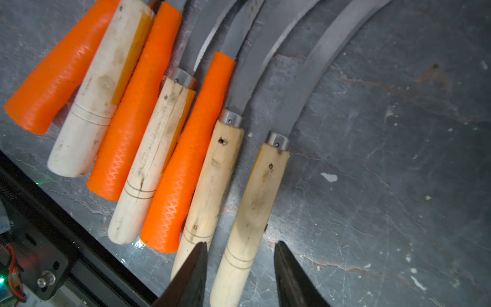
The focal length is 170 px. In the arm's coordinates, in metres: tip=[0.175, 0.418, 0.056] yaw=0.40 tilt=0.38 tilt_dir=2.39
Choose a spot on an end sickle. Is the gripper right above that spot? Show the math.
End sickle: pixel (252, 207)
Spot straight below the gripper: (247, 229)
Offset right in the image ≈ 0.003 m
Offset up in the image ≈ 0.014 m
Image right, in the arm's axes = (cos(yaw), sin(yaw)) = (cos(0.40), sin(0.40)) = (0.921, 0.389)
Image up, in the arm's axes = (-sin(yaw), cos(yaw)) = (-0.389, 0.921)
Move = offset right × image right + offset up × image up = 0.003 × (0.921, 0.389) + 0.014 × (-0.389, 0.921) = (-0.003, 0.014) m
Target = tip + move = (0.175, 0.418) + (-0.003, 0.014) = (0.172, 0.432) m
Distance to move = √((-0.003)² + 0.014²) = 0.014 m
Lined up (within 0.02 m)? 0.014 < 0.02, so yes
